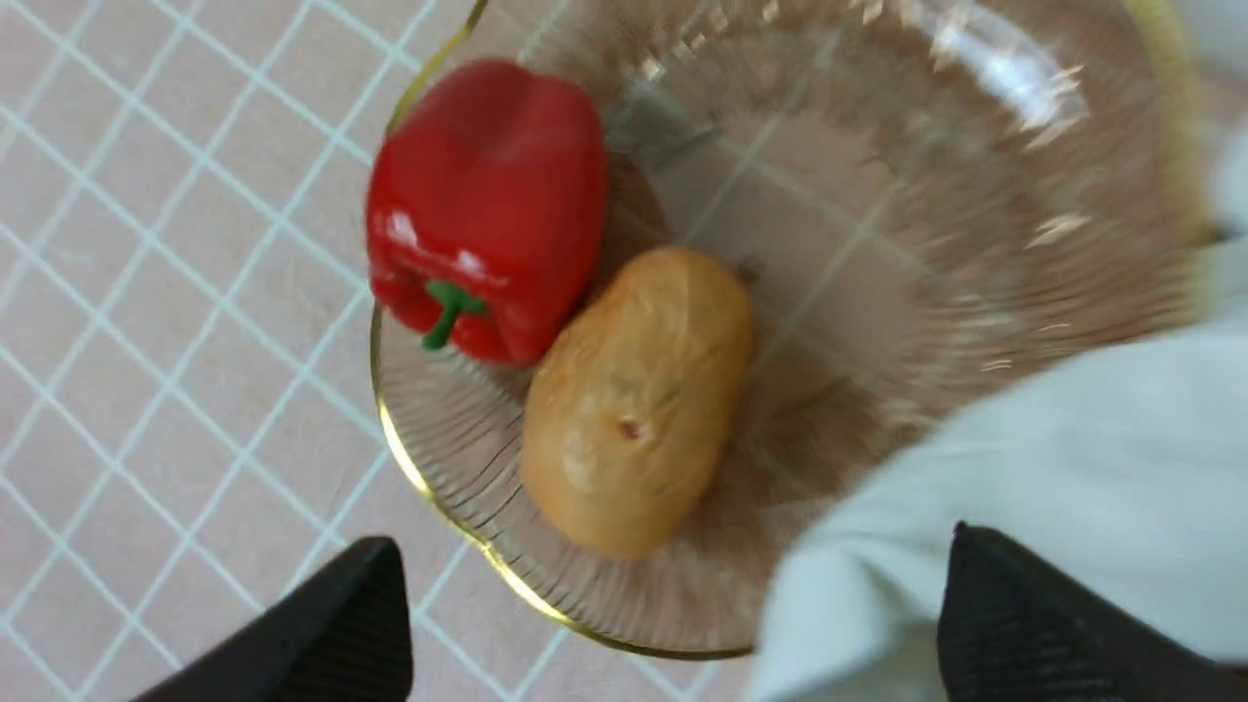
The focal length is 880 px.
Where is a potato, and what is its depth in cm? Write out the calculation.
Location: (635, 393)
Opposite edges: (578, 545), (692, 250)
Size in the image = √((692 − 578)² + (545 − 250)²) = 316 px
Physical size ≈ 9.8 cm
Distance = focal length × physical size / size in the image = 880 × 9.8 / 316 = 27.3 cm
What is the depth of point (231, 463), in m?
0.362
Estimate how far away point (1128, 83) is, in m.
0.273
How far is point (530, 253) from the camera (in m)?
0.265
